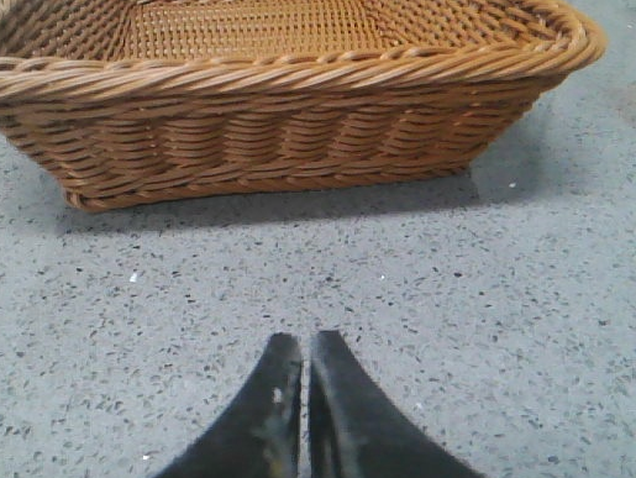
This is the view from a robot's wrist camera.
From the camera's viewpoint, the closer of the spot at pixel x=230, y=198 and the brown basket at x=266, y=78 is the brown basket at x=266, y=78.
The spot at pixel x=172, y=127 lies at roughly 21.2 cm from the camera.
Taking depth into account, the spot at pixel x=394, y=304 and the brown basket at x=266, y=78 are 8.4 cm apart.
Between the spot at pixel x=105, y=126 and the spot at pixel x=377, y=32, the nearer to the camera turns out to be the spot at pixel x=105, y=126.
